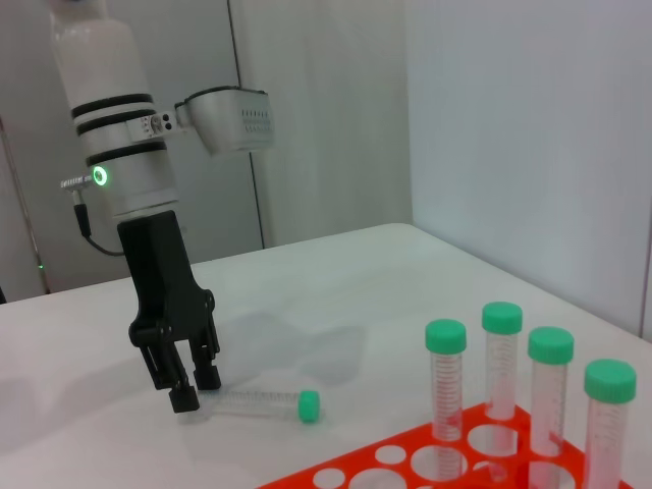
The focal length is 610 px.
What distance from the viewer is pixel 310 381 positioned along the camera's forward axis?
1.778 ft

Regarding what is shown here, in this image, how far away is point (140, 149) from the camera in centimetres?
42.9

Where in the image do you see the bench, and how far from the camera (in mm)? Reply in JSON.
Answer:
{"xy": [336, 295], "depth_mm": 707}

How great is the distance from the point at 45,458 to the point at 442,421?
30.2 cm

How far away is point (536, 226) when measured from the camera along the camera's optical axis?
682mm

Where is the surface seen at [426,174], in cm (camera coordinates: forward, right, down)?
(87.8, 13.3, -10.2)

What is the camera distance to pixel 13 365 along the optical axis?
59.8 centimetres

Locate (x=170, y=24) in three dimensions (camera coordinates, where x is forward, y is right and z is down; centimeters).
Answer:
(153.1, -39.9, -54.5)

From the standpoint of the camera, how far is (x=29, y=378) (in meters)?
0.574

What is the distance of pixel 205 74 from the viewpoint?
159.2 centimetres

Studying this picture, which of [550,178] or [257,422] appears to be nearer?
[257,422]

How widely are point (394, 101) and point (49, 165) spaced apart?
0.972m

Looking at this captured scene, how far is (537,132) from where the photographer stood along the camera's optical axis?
25.45 inches

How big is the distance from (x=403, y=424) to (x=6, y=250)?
137.0 cm

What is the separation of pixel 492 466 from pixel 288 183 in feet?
4.058

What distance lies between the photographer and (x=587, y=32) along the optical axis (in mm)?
555

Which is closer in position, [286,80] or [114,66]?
[114,66]

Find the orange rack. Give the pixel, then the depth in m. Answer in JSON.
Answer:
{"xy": [408, 464], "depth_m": 0.343}
